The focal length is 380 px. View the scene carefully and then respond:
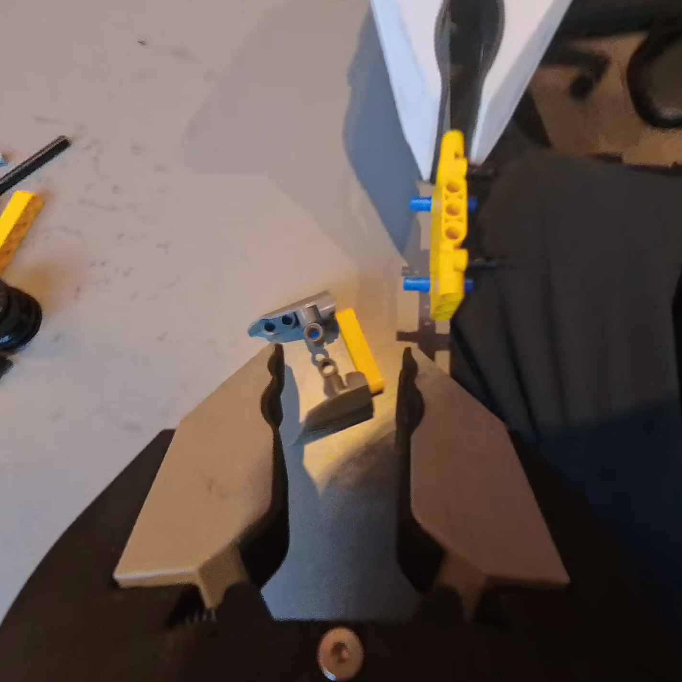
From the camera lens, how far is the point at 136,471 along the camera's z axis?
7.9 cm

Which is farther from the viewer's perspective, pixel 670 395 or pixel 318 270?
pixel 670 395

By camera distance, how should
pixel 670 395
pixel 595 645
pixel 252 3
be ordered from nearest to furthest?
pixel 595 645 < pixel 670 395 < pixel 252 3

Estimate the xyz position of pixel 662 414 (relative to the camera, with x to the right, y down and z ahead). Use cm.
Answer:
(18.9, 4.5, 22.1)

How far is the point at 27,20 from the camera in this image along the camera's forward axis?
0.808 feet

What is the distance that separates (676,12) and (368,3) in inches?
24.86

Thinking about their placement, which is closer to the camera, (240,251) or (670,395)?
(240,251)

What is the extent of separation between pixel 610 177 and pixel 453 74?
0.475ft

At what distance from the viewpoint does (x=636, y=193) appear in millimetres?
269

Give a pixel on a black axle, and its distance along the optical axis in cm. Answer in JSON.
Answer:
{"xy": [29, 165], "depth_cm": 20.6}

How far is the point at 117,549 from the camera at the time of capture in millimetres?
63

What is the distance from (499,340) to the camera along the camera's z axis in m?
0.247

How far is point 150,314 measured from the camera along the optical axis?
7.13 inches

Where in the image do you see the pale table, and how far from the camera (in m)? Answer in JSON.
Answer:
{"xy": [183, 125], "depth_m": 0.218}

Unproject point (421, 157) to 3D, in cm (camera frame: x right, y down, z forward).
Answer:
(2.8, -6.1, 14.1)

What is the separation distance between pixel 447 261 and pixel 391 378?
2.51 inches

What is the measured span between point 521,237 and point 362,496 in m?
0.204

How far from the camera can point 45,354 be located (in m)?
0.175

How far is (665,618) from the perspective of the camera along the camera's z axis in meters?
0.188
